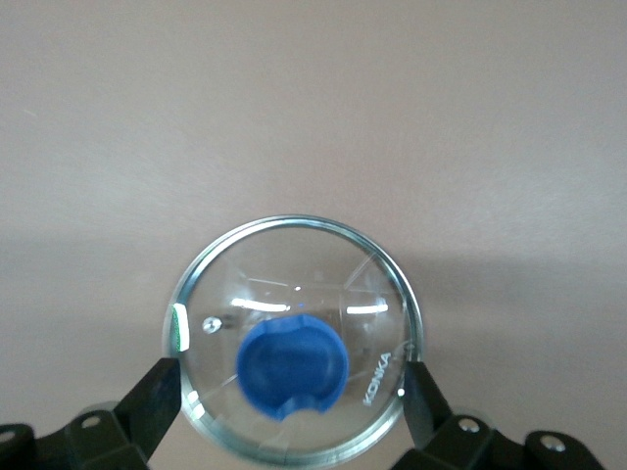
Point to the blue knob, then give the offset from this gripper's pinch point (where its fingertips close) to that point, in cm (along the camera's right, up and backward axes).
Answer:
(293, 368), offset (-0.3, -1.0, -4.8)

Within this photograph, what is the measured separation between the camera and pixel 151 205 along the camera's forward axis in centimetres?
25.8

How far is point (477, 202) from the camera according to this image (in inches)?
10.29

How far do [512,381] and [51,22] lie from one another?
40.1cm

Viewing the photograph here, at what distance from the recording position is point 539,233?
26.2 centimetres

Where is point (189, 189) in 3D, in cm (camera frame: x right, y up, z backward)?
(-8.7, 3.4, -25.9)

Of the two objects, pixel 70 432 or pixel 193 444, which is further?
pixel 193 444

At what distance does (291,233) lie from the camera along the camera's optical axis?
260 mm

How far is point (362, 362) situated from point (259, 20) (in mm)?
246

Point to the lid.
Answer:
(295, 294)

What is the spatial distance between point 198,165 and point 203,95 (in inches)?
1.90

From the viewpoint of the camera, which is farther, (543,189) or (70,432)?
(543,189)

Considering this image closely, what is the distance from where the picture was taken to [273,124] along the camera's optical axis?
25.9 cm

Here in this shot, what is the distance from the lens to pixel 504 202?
0.262 m

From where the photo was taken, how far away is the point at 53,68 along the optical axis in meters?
0.256

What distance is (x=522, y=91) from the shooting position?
0.261 metres

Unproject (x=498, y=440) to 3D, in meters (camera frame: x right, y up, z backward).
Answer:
(0.050, -0.055, -0.103)

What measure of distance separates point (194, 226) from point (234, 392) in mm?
117
